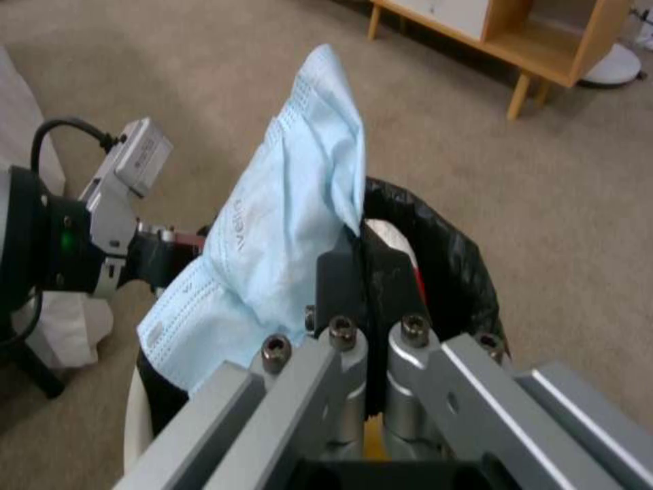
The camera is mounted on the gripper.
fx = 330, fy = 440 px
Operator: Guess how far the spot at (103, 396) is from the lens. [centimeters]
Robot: 63.1 centimeters.
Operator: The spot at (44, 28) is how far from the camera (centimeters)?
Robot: 175.3 centimeters.
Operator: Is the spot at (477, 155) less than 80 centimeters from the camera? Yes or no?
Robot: No.
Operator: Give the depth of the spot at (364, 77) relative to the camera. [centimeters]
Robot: 136.6 centimeters.
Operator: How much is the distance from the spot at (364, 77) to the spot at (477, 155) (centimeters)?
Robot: 54.1 centimeters.
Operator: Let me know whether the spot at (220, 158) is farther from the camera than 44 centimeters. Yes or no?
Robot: Yes.
